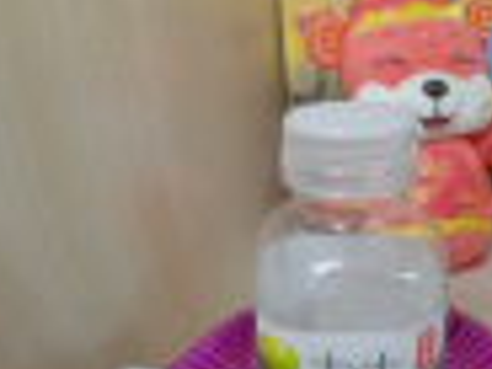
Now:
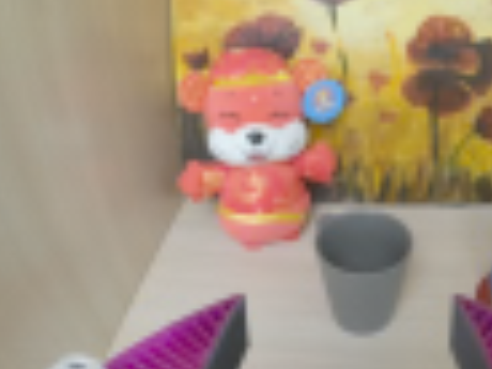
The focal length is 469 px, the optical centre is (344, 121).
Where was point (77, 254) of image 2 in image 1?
[130, 275]
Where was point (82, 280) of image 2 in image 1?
[139, 328]
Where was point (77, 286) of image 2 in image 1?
[127, 336]
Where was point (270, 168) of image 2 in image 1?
[450, 146]
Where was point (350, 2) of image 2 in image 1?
out of view
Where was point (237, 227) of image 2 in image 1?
hidden
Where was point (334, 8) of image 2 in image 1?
out of view
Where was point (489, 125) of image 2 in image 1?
out of view
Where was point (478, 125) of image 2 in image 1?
out of view
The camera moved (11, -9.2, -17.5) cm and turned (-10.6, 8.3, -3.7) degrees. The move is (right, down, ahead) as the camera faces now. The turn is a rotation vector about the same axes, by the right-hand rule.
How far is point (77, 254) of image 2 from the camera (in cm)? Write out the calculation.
Match in image 1: (130, 275)
Lens distortion: too large to triangulate
Depth ≈ 36.8 cm
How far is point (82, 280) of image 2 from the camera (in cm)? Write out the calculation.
Match in image 1: (139, 328)
Lens distortion: too large to triangulate
Depth ≈ 37.1 cm
